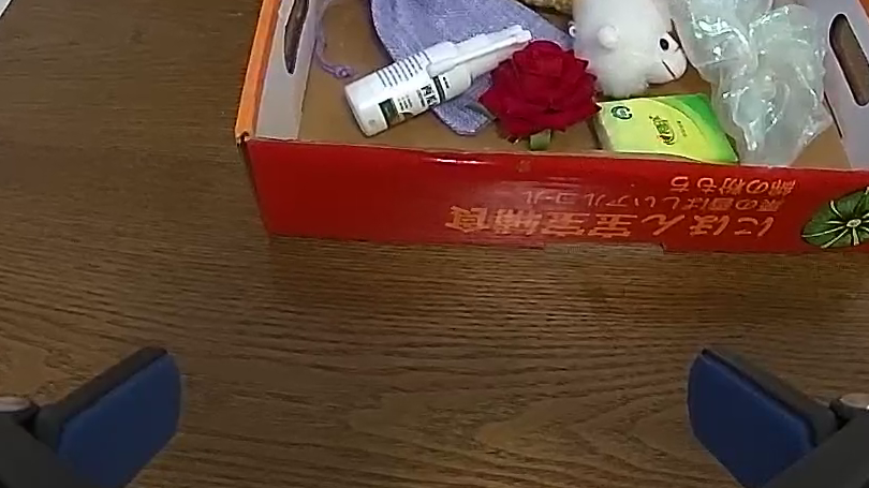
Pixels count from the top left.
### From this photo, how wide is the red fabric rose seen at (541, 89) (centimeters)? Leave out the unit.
5.5

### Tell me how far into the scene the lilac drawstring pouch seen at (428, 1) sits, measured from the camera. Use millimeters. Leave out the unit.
457

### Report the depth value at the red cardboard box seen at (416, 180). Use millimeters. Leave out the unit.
335

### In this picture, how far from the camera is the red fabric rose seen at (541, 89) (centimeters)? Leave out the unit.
40.5

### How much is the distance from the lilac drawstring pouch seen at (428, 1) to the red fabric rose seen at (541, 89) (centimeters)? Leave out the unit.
9.5

